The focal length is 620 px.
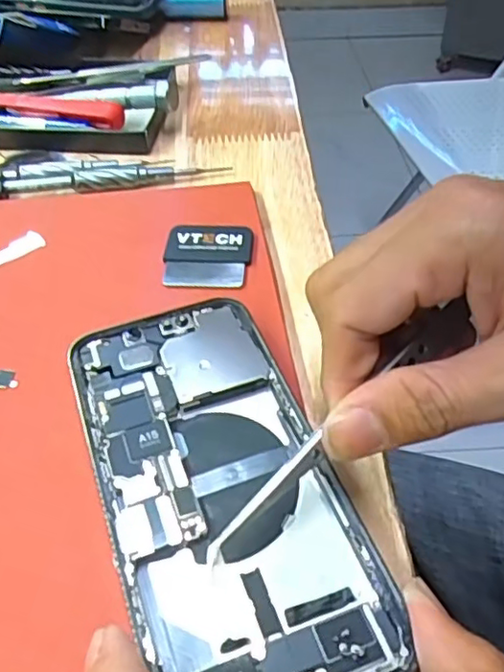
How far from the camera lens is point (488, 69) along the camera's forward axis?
1824 mm

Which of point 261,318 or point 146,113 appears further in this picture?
point 146,113

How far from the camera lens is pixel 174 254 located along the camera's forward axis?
28.4cm

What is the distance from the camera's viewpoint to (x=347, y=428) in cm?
18.5

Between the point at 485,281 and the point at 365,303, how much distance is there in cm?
3.3

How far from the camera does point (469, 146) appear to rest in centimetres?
91.0

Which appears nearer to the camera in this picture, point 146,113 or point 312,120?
point 146,113

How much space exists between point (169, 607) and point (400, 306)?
0.358ft

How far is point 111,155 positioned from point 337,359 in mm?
227

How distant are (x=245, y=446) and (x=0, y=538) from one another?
83 millimetres

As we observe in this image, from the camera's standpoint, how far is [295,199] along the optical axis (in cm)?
32.8

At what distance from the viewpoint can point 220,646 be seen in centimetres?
17.1

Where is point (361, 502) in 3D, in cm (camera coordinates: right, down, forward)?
(3.7, 5.6, 21.1)

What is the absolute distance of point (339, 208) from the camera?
1.85m

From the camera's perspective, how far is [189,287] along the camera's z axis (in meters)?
0.27

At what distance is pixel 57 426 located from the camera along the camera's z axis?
22.2 cm

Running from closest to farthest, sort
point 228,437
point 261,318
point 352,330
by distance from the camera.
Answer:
1. point 352,330
2. point 228,437
3. point 261,318

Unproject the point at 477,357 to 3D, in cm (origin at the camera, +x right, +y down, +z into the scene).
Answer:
(6.4, 0.6, 18.0)

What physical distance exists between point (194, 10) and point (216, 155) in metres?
0.19

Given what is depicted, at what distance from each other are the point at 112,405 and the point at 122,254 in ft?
0.30

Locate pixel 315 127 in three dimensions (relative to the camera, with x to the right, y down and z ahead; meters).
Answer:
(0.182, -0.597, 1.773)

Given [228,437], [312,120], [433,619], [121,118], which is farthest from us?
[312,120]

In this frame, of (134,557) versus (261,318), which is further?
(261,318)
